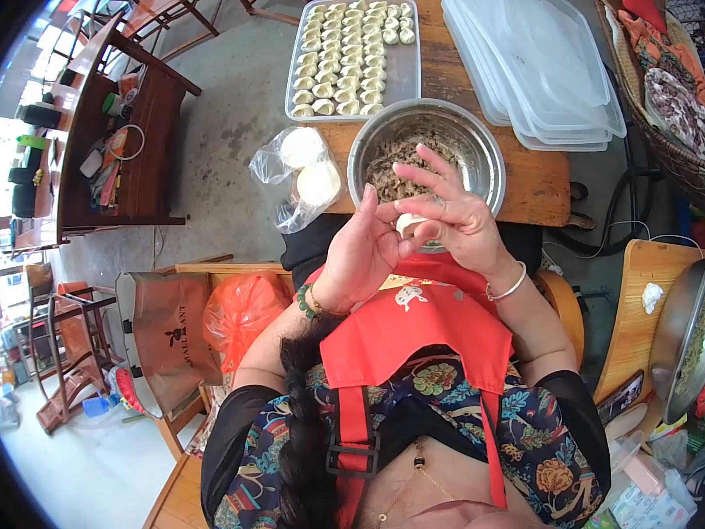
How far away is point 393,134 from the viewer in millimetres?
437

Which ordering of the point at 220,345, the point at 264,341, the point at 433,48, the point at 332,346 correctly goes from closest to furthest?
the point at 332,346
the point at 264,341
the point at 433,48
the point at 220,345

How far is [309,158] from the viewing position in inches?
17.55

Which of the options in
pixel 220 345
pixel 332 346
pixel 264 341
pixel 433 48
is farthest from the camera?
pixel 220 345

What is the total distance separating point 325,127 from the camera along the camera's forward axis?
1.564ft

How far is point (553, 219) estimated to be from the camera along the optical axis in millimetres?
440

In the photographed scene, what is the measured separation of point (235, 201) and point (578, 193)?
1554 millimetres

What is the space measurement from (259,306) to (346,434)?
0.434 meters

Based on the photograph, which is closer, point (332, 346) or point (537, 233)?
point (332, 346)

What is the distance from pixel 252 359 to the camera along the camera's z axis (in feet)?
1.164

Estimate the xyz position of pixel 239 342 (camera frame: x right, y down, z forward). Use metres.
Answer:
(-0.254, 0.171, 0.551)

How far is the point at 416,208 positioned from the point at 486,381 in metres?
0.179

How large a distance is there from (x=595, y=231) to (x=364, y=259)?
4.248 feet

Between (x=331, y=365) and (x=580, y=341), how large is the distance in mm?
534

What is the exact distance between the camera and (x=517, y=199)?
0.446 meters

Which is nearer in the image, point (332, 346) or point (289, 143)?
point (332, 346)

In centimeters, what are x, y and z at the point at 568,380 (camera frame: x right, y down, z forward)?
(25.2, 14.2, 22.4)

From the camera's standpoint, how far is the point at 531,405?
18.7cm

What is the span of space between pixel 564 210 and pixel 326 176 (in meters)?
0.489

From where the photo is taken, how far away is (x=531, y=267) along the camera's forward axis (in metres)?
0.515

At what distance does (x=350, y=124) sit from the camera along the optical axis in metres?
0.473

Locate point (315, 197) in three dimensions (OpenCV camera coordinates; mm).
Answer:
(-63, -111, 439)
